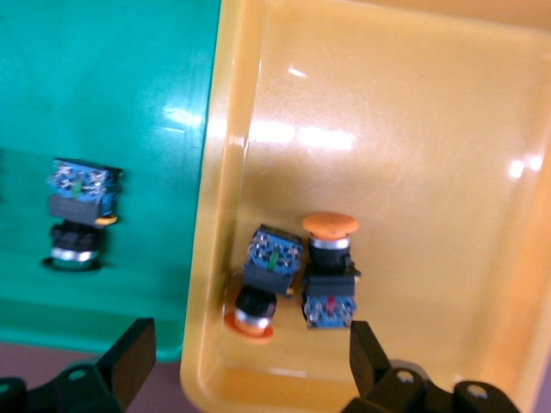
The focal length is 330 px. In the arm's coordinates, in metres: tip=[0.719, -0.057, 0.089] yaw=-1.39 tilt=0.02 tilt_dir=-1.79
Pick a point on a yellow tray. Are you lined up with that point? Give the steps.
Yellow tray: pixel (413, 155)
Spot straight below the gripper: (259, 283)
Error right in the image: about 0.114 m
Error up in the image: about 0.086 m
Image right, in the arm's axes = (cos(yaw), sin(yaw)) = (cos(-1.39), sin(-1.39)) = (0.180, -0.984)
Image up, in the arm's axes = (-sin(yaw), cos(yaw)) = (0.984, 0.180)
Move = error right * image right + error up * image up = 0.114 * (0.180, -0.984) + 0.086 * (0.984, 0.180) = (0.105, -0.097) m
New position = tip + move = (0.719, -0.057) + (0.105, -0.097) = (0.824, -0.154) m
Length of the move = sqrt(0.105^2 + (-0.097)^2) = 0.143 m
Lined up (within 0.02 m)? 0.143 >= 0.02, so no
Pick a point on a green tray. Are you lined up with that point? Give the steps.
Green tray: pixel (113, 95)
Spot straight below the gripper: (259, 283)
Error right in the image: about -0.102 m
Error up in the image: about 0.131 m
Image right, in the arm's axes = (cos(yaw), sin(yaw)) = (cos(-1.39), sin(-1.39)) = (0.180, -0.984)
Image up, in the arm's axes = (-sin(yaw), cos(yaw)) = (0.984, 0.180)
Move = error right * image right + error up * image up = -0.102 * (0.180, -0.984) + 0.131 * (0.984, 0.180) = (0.111, 0.124) m
New position = tip + move = (0.719, -0.057) + (0.111, 0.124) = (0.830, 0.067) m
Length of the move = sqrt(0.111^2 + 0.124^2) = 0.166 m
Lined up (within 0.02 m)? 0.166 >= 0.02, so no
